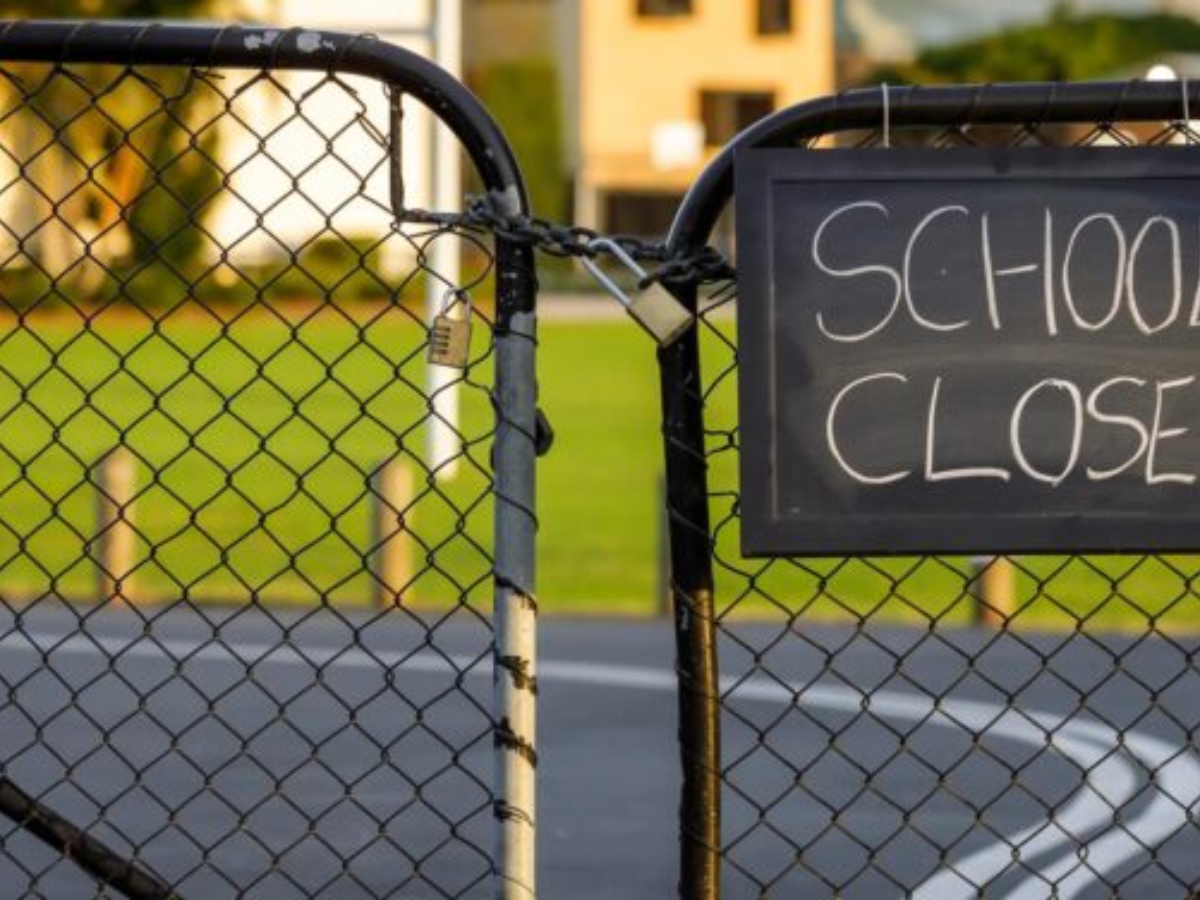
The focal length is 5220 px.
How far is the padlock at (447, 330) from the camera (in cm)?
754.3
